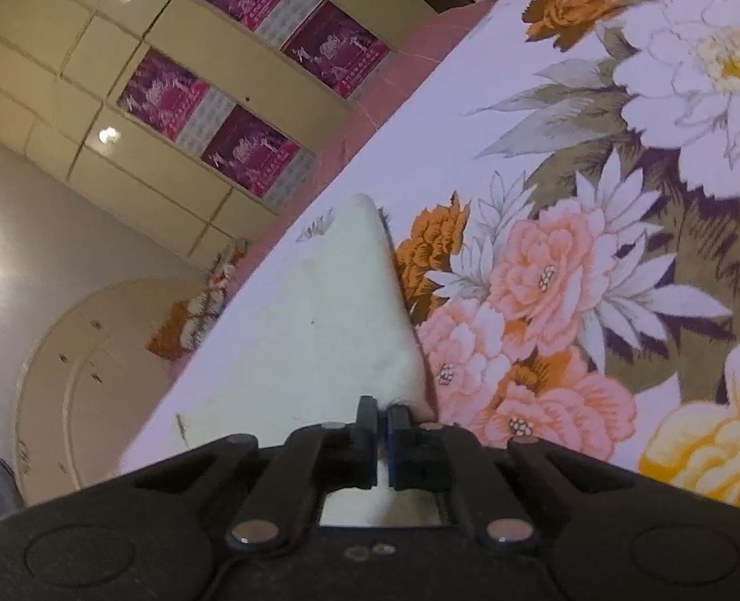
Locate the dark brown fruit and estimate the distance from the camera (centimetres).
Can't see any dark brown fruit

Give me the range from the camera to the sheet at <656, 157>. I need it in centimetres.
13.1 cm

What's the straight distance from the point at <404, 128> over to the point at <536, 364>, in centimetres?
26.2 cm

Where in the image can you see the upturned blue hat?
Not in the image

